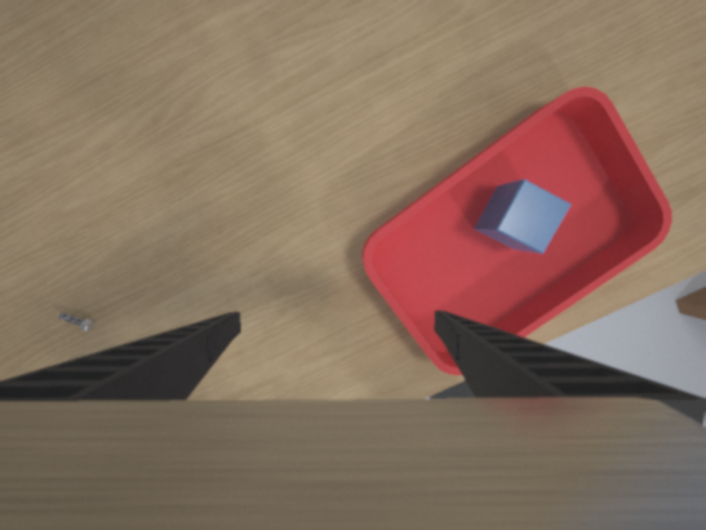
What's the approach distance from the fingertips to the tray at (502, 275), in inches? Around 4.5 inches to go.
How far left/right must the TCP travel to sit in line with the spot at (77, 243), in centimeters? 22.9 centimeters to the left, approximately.
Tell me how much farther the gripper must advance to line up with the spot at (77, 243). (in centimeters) 11.5 centimeters more.
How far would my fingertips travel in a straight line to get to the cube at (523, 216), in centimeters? The gap is 15.9 centimeters.
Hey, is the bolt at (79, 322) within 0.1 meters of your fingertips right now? No
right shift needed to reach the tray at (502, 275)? Yes
